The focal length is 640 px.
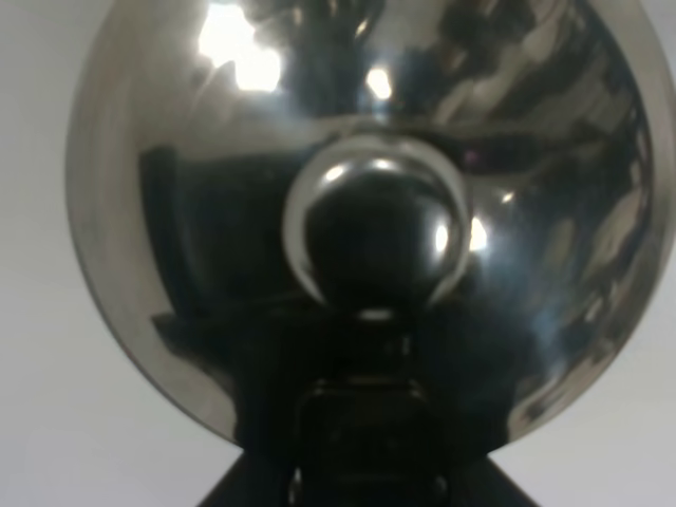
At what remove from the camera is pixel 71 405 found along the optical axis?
291 mm

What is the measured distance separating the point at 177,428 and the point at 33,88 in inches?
6.64

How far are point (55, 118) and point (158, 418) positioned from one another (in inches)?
5.78

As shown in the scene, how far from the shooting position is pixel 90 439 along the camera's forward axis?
0.297 metres

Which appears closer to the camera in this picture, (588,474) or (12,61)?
(12,61)

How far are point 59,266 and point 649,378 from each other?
25.3cm

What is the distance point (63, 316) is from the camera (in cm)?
28.7

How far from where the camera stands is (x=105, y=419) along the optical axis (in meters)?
0.302

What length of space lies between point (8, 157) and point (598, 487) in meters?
0.321

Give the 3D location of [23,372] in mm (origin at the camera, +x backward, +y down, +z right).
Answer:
(-276, 49, -136)

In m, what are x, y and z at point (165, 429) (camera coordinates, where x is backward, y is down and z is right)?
(-0.313, 0.083, -0.086)

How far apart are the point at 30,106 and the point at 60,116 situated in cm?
1.3

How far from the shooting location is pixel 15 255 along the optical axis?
0.273m

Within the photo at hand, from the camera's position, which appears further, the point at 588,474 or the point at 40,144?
the point at 588,474

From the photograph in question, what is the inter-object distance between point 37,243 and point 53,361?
0.052m

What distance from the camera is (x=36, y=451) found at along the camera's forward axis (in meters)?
0.280

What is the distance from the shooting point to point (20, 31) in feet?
0.891

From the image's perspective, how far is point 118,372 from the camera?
301mm

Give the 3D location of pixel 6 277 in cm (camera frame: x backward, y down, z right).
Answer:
(-27.0, 0.8, -14.1)

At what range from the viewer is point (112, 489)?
0.302 m
